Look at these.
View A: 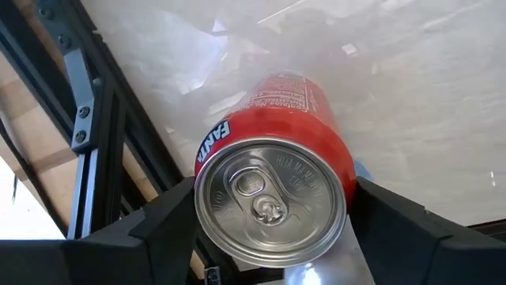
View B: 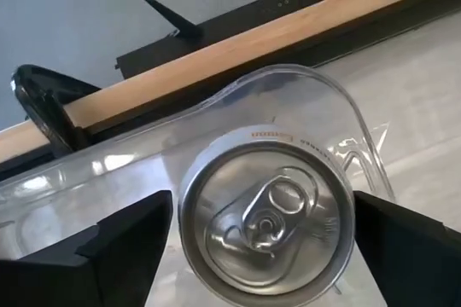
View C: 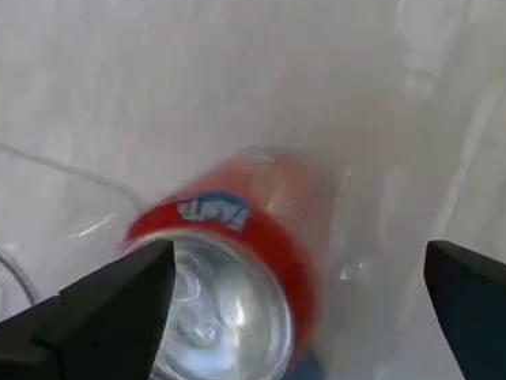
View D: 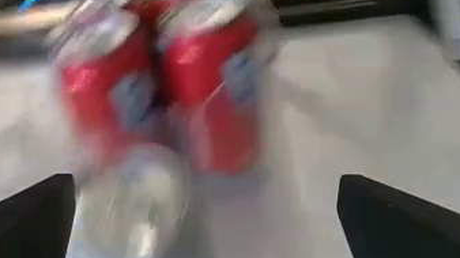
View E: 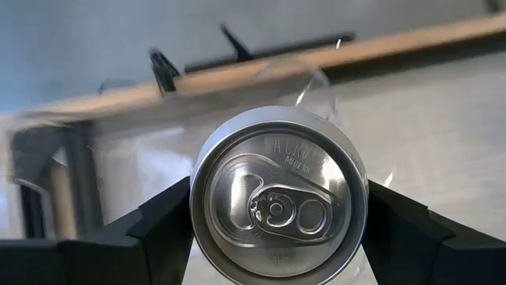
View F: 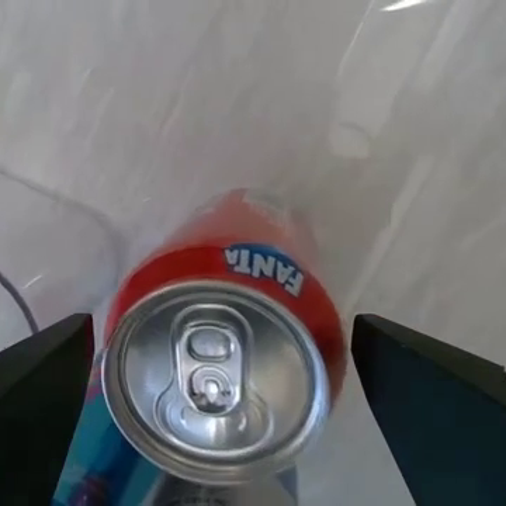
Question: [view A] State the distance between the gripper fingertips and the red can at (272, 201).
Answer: Distance is 0.9 inches.

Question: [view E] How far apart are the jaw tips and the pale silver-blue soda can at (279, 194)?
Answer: The gap is 1.3 inches.

